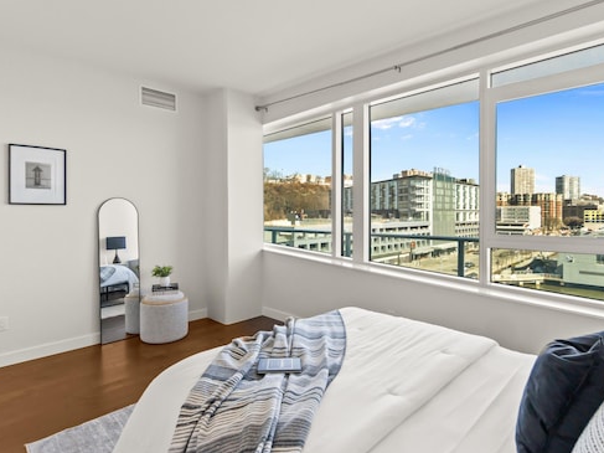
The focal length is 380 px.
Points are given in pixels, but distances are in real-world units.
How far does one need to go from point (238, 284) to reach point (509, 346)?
8.89 ft

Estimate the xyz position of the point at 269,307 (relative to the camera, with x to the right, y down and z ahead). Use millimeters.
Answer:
(-372, 928, 4478)

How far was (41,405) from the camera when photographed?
99.8 inches

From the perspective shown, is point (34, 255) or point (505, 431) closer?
point (505, 431)

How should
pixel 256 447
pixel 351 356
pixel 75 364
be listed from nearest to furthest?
pixel 256 447
pixel 351 356
pixel 75 364

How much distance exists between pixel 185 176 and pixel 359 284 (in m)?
2.24

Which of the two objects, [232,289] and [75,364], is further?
[232,289]

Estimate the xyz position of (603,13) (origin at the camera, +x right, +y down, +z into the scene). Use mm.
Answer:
(1714, -1214, 2151)

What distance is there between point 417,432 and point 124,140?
3.62 meters

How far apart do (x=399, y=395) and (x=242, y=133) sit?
344cm

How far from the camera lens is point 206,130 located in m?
4.39

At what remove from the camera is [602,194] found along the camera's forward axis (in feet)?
7.76

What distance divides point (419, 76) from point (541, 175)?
1.15 metres

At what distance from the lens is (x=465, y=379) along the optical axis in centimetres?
163

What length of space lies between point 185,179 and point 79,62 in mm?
1457

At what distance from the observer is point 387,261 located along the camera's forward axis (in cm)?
366

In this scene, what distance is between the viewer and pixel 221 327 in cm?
415

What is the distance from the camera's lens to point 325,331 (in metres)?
2.11

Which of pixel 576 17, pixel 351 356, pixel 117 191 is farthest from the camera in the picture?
pixel 117 191

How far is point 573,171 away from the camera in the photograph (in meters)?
2.47

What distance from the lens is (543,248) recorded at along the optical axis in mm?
2581

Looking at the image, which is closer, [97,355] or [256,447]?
[256,447]

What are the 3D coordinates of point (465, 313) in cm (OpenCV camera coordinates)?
(119, 63, 283)
